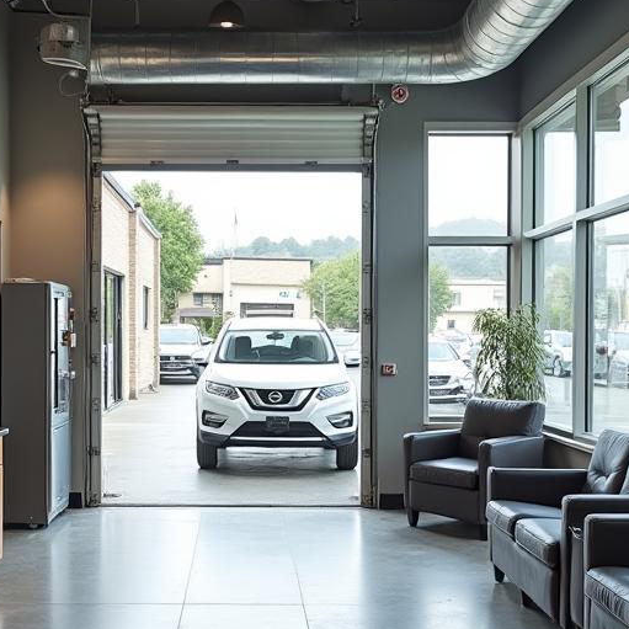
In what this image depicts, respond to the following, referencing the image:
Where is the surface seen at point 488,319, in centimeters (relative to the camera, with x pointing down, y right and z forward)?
(4, 138, 861)

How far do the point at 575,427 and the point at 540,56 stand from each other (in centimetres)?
284

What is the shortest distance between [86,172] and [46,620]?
437 cm

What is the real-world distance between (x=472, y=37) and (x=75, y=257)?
3.51 m

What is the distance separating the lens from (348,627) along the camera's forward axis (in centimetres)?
506

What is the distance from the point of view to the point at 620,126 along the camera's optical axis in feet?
22.4

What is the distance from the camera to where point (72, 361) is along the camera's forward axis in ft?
27.0

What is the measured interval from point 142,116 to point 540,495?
4.38 metres

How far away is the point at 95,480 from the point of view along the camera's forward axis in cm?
845

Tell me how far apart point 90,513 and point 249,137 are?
3295 millimetres

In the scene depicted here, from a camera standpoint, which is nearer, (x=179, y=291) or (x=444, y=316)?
(x=444, y=316)

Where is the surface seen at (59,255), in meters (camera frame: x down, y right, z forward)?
(-0.48, -2.08, 8.50)

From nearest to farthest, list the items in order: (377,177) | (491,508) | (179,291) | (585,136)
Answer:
(491,508) → (585,136) → (377,177) → (179,291)

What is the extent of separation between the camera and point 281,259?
39221 millimetres

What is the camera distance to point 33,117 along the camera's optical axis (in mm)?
8439

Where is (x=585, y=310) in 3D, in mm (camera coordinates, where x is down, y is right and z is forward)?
(-21, 1866, 7537)

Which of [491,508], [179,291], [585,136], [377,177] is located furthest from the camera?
[179,291]

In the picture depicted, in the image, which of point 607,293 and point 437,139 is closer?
point 607,293

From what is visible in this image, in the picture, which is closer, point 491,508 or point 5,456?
point 491,508

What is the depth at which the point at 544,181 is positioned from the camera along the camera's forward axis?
8487 mm

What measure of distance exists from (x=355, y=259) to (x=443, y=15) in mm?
30717

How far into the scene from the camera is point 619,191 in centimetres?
678

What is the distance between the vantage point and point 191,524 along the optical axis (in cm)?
758
